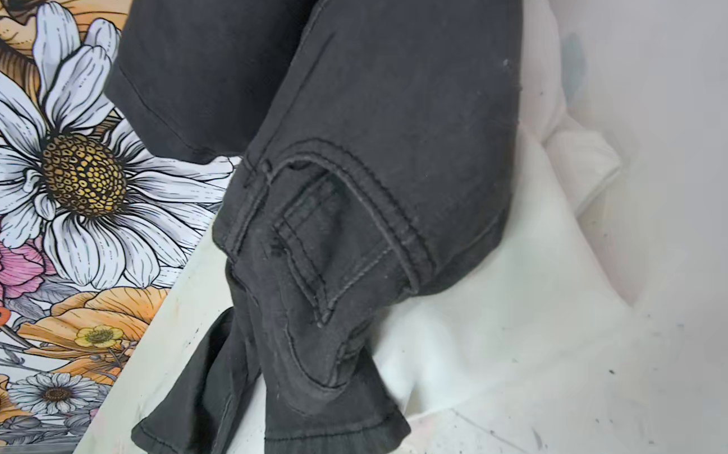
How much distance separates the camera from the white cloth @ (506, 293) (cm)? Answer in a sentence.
The white cloth @ (506, 293) is at a depth of 14.6 cm.
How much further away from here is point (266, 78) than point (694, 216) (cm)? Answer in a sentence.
From the viewpoint, point (266, 78) is farther than point (694, 216) by approximately 10.7 cm.
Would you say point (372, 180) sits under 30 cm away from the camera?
Yep
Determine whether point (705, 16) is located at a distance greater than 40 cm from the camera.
Nope
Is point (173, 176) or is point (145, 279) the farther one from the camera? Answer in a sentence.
Comparing how far point (173, 176) and point (145, 279) are from the camera, the farther is point (145, 279).
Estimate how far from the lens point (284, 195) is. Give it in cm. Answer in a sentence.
The scene depth at point (284, 195) is 16.2 cm.
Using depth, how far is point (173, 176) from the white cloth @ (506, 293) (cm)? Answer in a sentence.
The direct distance between point (173, 176) and the white cloth @ (506, 293) works out to 47.9 cm.
